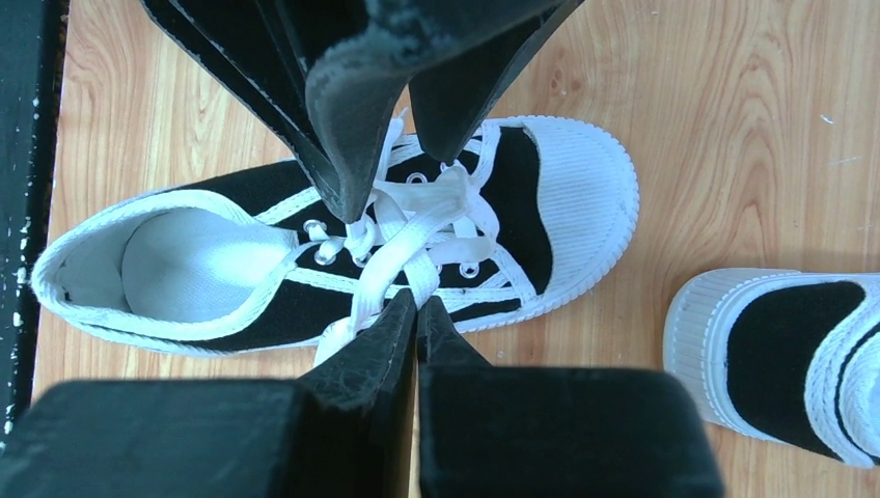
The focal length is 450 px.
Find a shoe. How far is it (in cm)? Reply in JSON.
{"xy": [771, 339], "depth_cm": 16.6}
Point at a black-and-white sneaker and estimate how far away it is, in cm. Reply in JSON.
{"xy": [205, 270], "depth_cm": 20.2}
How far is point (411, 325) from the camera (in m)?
0.11
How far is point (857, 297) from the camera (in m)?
0.16
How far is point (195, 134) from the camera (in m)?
0.24
